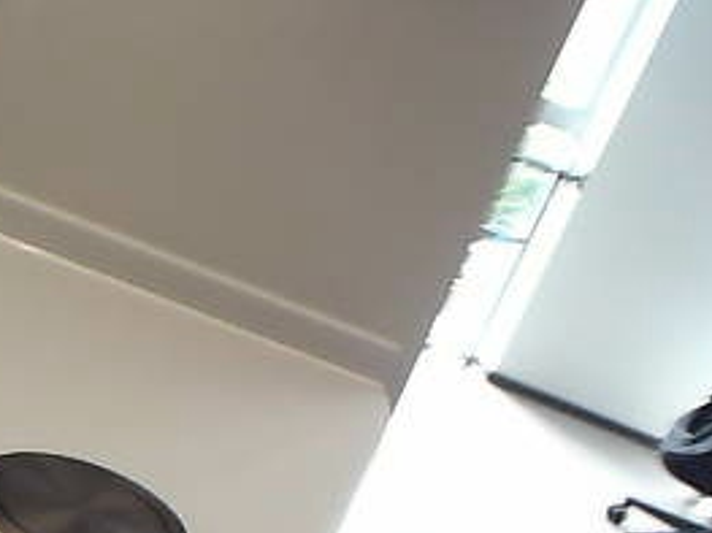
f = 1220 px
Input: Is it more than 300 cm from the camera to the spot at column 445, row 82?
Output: No
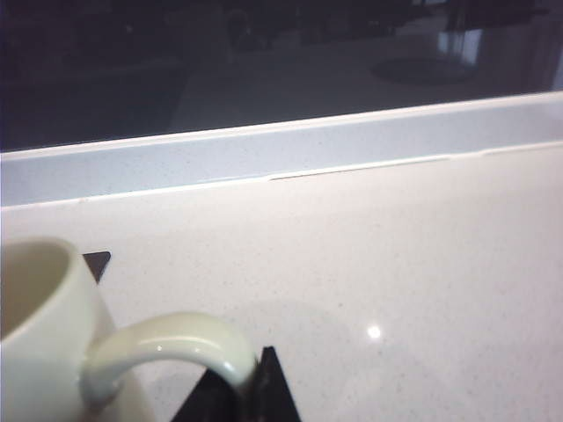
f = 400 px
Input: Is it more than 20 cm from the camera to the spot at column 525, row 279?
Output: Yes
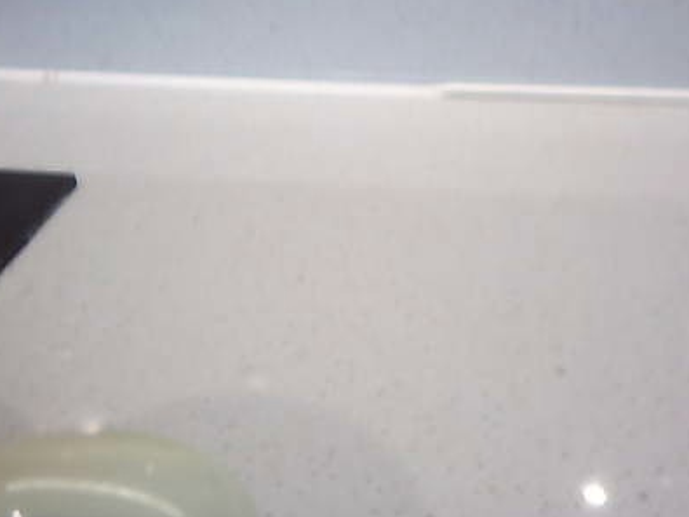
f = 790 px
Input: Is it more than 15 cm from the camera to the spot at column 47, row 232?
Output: Yes
